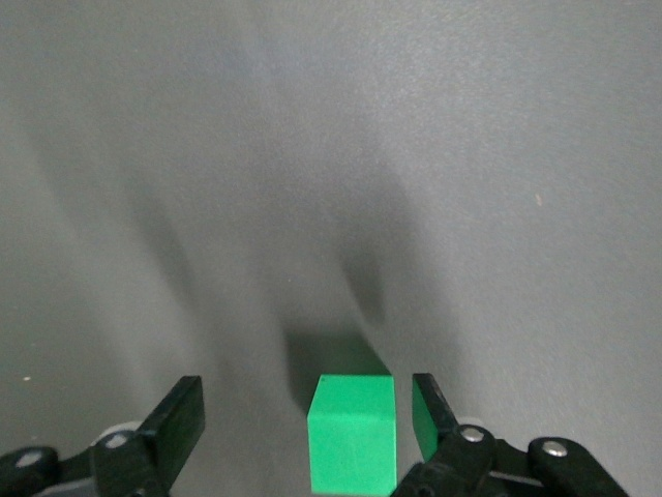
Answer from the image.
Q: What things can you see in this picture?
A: A green cube, two black gripper fingers and a grey surface.
Q: How far off is point (x=246, y=19) from whoever took this picture? Tell me briefly.
A: The scene depth at point (x=246, y=19) is 16.5 cm.
Q: In this picture, how far from the camera is point (x=32, y=317)? Tell me briefly.
A: The z-distance from the camera to point (x=32, y=317) is 19.6 cm.
Q: Point (x=290, y=272) closer than the green cube seen at (x=353, y=433)? Write 1 for yes and 0 for no.
A: 0
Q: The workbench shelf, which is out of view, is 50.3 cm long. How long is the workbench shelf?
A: 50.3 cm
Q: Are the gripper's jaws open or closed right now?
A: The jaws are open, with a gap between them.
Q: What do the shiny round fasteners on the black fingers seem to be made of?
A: Metal
